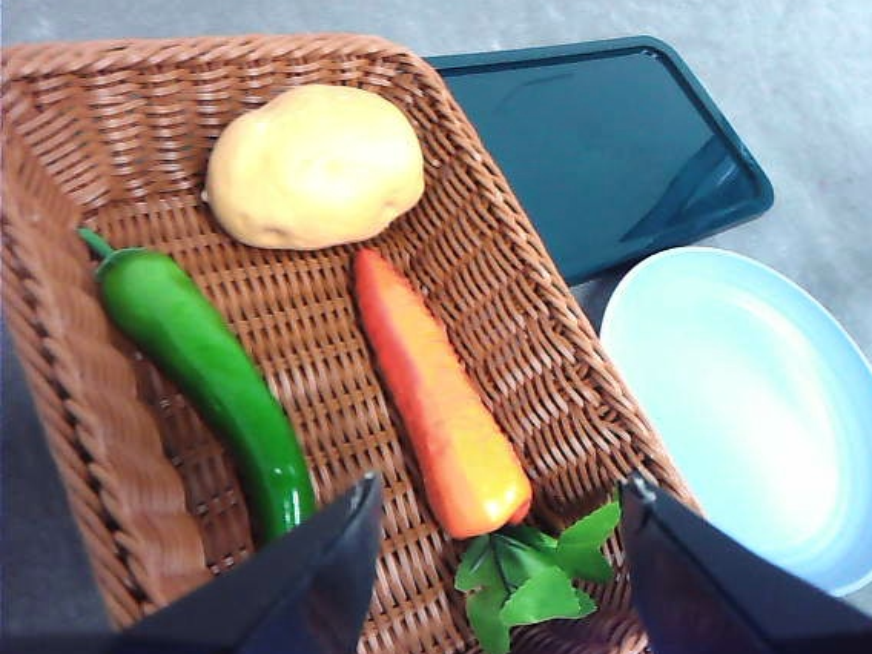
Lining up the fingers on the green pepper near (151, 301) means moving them one hundred twenty-six millimetres to the left and two millimetres up.
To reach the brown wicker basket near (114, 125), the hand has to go left.
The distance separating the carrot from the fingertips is one hundred forty millimetres.
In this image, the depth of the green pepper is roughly two hundred fifty-one millimetres.
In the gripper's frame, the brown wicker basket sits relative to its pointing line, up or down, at sixty-one millimetres up.
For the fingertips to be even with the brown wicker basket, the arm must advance one hundred eighty-two millimetres.
